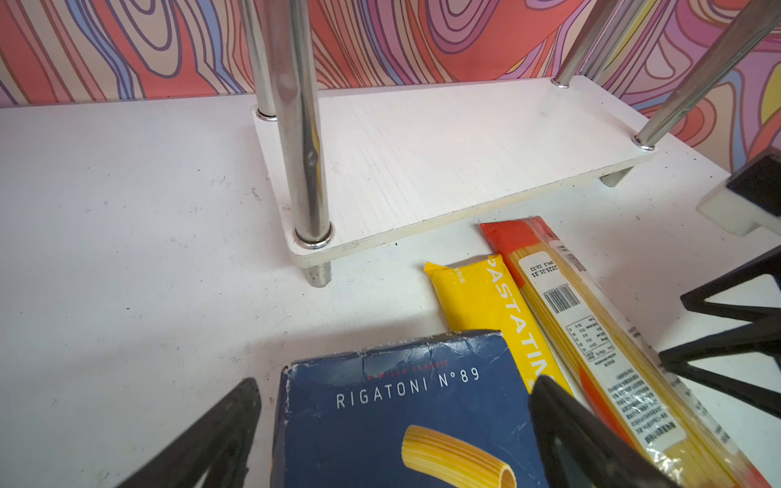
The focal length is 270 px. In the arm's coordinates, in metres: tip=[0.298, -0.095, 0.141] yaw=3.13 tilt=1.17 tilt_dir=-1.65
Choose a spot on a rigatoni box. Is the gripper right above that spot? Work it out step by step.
Rigatoni box: at (402, 422)
Where the gripper would land: (372, 427)
Gap right in the image ~ 0.016 m
Gap up in the image ~ 0.002 m
Image right, in the arm's axes = (cos(yaw), sin(yaw)) = (cos(3.13), sin(3.13)) = (-1.000, 0.012)
Image up, in the arm's axes = (-sin(yaw), cos(yaw)) = (-0.012, -1.000)
Move = gap right * image right + gap up * image up = 0.016 * (-1.000, 0.012) + 0.002 * (-0.012, -1.000) = (-0.016, -0.002) m
New position = tip + move = (0.298, -0.095) + (-0.016, -0.002) = (0.282, -0.097) m
Distance to move = sqrt((-0.016)**2 + (-0.002)**2) = 0.016 m
Lined up (within 0.02 m)? 0.016 < 0.02, so yes
